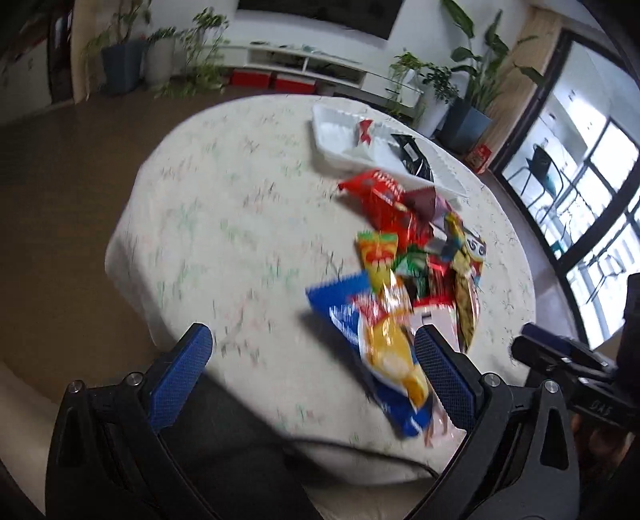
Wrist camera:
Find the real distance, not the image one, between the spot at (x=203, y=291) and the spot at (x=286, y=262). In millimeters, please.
74 mm.
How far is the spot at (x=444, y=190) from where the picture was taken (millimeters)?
367 mm.
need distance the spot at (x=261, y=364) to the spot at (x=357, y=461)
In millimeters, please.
101 mm.
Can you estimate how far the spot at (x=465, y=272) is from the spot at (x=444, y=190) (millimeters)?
229 mm.
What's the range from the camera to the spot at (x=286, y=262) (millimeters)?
209 mm.
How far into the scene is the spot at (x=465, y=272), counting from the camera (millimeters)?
198 mm.
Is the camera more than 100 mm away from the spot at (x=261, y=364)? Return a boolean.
True
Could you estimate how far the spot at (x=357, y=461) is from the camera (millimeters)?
127 mm.
